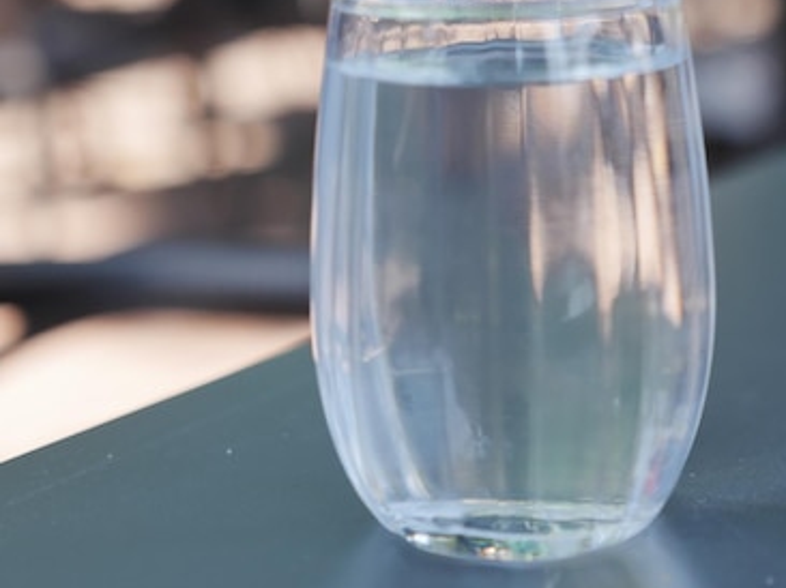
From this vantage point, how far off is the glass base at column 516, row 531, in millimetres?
Approximately 496 millimetres.
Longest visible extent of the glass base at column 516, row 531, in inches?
Maybe 1.8 inches.
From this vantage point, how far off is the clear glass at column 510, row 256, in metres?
0.491 metres or so.
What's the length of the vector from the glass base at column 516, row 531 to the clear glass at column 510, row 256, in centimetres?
The distance is about 4.9 centimetres.
